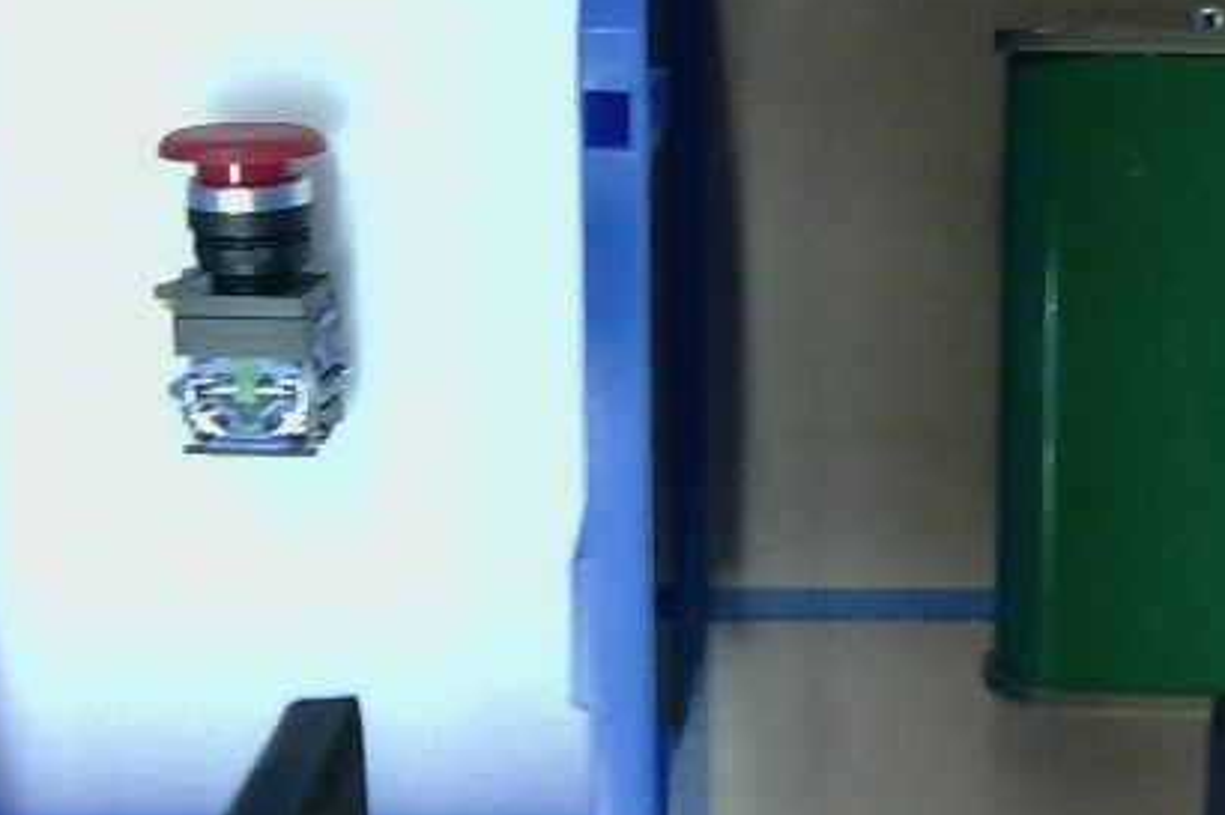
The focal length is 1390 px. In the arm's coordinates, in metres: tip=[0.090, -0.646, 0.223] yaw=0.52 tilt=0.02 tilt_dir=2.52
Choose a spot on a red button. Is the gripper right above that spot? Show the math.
Red button: at (249, 150)
Spot straight below the gripper: (750, 357)
Error right in the picture ≈ -0.116 m
Error up in the picture ≈ 0.063 m
Picture right, in the arm's axes = (cos(yaw), sin(yaw)) = (cos(0.52), sin(0.52)) = (0.868, 0.497)
Picture up, in the arm's axes = (-sin(yaw), cos(yaw)) = (-0.497, 0.868)
Move = error right · picture right + error up · picture up = -0.116 · (0.868, 0.497) + 0.063 · (-0.497, 0.868) = (-0.132, -0.003) m
Goal = tip + move = (0.090, -0.646) + (-0.132, -0.003) = (-0.042, -0.649) m
Distance to move = √((-0.132)² + (-0.003)²) = 0.132 m
Lined up (within 0.02 m)? 0.132 ≥ 0.02, so no
